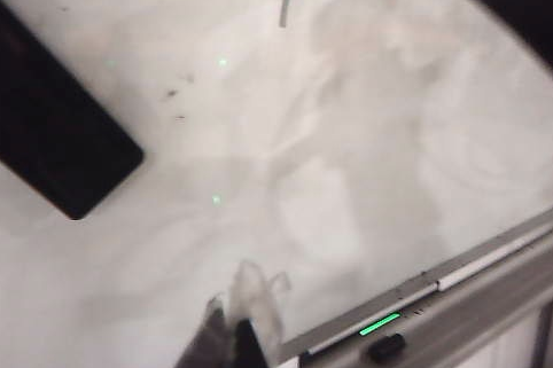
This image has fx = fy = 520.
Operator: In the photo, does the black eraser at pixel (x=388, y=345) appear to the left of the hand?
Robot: No
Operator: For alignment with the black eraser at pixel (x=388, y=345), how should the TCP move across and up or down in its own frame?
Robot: To line the gripper up with the black eraser at pixel (x=388, y=345) in its own frame, it should move 4.2 in right and 12.8 in down.
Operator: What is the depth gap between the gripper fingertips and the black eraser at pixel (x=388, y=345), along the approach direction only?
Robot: In the gripper's forward direction, the gap from the tips to the black eraser at pixel (x=388, y=345) measures 9.7 in.
